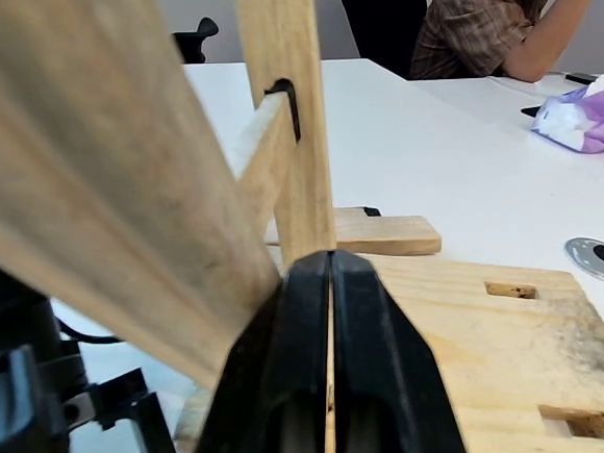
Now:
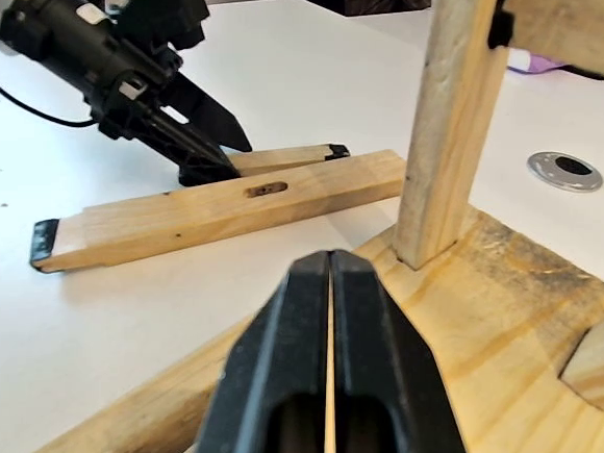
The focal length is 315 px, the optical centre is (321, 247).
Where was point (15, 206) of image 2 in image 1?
hidden
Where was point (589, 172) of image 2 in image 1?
out of view
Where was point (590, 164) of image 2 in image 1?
out of view
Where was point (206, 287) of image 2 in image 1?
hidden
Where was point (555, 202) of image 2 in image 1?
[586, 290]
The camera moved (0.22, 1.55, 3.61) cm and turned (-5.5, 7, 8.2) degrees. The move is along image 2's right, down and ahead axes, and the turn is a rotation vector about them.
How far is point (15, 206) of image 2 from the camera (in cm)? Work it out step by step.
Same point in image 1: hidden, so can't triangulate
Estimated depth ≈ 22.6 cm
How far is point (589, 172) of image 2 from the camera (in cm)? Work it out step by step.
Same point in image 1: out of view, so can't triangulate
Estimated depth ≈ 27.2 cm
